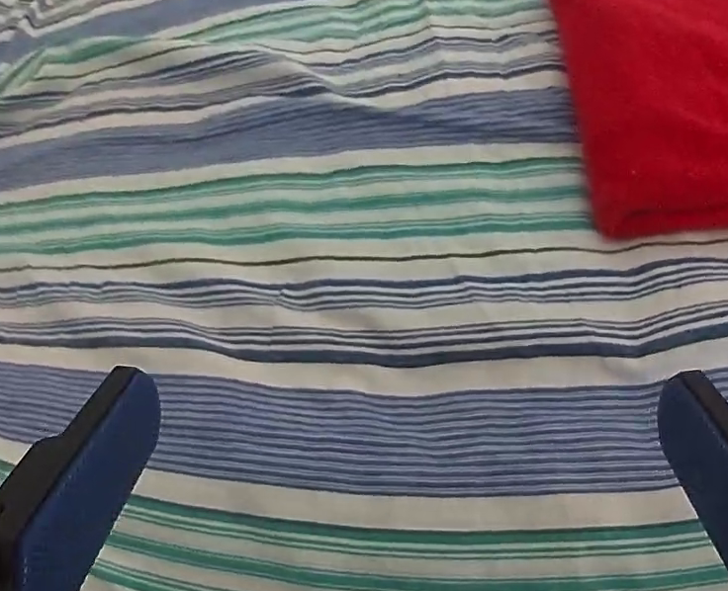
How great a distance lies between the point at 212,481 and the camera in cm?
27.8

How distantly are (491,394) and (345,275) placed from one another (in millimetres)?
100

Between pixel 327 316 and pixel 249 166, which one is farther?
pixel 249 166

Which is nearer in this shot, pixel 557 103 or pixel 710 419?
pixel 710 419

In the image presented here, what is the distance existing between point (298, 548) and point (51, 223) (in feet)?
0.954

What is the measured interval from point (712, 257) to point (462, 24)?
242mm

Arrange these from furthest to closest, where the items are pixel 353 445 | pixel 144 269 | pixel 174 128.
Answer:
pixel 174 128 → pixel 144 269 → pixel 353 445

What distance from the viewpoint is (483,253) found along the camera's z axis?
302 mm

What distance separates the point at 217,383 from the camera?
0.993ft

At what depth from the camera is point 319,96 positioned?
389 millimetres

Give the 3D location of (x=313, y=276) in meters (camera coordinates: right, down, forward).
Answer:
(-0.027, -0.010, 0.323)

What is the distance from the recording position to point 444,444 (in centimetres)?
26.1

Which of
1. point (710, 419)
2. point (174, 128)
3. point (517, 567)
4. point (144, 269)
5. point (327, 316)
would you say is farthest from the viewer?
point (174, 128)

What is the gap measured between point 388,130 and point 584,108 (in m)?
0.119

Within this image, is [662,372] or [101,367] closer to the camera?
[662,372]

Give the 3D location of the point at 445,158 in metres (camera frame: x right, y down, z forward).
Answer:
(0.046, -0.078, 0.340)

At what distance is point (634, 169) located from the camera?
10.78 inches

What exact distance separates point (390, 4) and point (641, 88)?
22.3 cm

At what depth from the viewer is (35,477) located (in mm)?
84

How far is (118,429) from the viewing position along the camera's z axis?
10.5 cm

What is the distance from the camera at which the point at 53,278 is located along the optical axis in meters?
0.371

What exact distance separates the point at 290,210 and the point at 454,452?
0.558ft

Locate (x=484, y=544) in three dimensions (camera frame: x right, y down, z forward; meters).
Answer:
(0.048, 0.105, 0.237)
